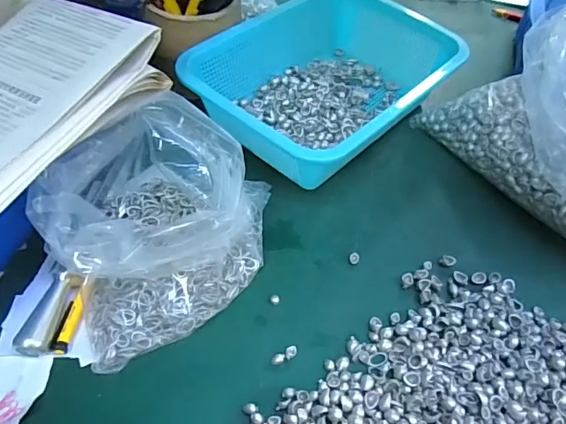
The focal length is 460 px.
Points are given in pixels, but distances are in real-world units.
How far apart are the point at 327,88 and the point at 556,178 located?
10.21 inches

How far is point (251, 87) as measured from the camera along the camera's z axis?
1.691 ft

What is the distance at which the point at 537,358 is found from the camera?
0.331m

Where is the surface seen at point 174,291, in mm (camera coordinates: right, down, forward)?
(-81, 61, 345)

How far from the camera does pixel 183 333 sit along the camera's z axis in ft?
1.118

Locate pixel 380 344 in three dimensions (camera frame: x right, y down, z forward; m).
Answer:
(0.075, 0.102, 0.337)

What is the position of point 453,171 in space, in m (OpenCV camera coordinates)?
(0.181, -0.043, 0.474)

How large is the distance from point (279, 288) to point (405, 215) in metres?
0.146

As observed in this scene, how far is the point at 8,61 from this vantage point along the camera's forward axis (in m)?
0.355

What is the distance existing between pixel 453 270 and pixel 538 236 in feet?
0.347

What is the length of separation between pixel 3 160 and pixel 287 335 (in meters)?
0.222

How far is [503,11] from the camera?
0.678 meters

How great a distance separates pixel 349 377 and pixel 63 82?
291 millimetres

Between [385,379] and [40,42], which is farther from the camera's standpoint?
[40,42]

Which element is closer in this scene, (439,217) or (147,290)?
(147,290)

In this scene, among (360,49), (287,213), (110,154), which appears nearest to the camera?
(110,154)

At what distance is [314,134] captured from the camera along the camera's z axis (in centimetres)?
47.6

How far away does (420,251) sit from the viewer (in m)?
0.400

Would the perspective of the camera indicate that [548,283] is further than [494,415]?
Yes

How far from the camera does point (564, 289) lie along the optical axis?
0.391 meters

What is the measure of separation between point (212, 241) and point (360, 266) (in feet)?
0.442

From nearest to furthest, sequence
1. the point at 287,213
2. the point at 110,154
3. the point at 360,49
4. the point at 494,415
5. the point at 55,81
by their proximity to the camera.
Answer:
the point at 494,415 < the point at 55,81 < the point at 110,154 < the point at 287,213 < the point at 360,49

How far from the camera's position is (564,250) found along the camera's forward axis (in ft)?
1.346
